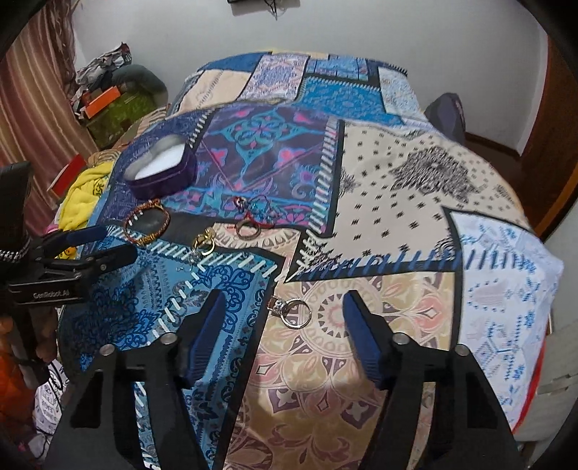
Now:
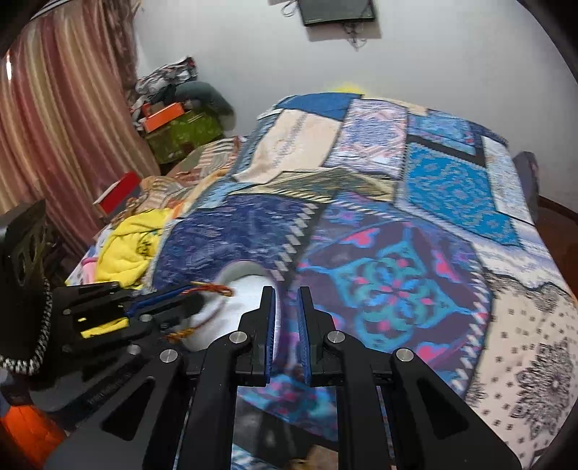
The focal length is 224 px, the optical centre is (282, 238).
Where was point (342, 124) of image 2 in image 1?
[252, 74]
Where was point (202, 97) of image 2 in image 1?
[136, 78]
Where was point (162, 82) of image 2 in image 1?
[99, 70]
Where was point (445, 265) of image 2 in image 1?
[303, 117]
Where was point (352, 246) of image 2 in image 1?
[235, 117]
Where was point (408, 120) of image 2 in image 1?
[306, 63]
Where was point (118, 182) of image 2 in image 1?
[66, 167]
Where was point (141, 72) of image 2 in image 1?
[79, 66]
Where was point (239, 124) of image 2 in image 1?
[170, 97]
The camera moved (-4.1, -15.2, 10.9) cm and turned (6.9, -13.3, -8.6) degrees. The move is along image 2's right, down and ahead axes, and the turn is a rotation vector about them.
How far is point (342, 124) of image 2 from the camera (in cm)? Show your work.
In image 1: (252, 74)
Lens distortion: too large to triangulate
Depth by eye ≈ 51.5 cm
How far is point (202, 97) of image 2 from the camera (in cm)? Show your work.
In image 1: (136, 78)
Lens distortion: too large to triangulate
Depth by eye ≈ 124.4 cm
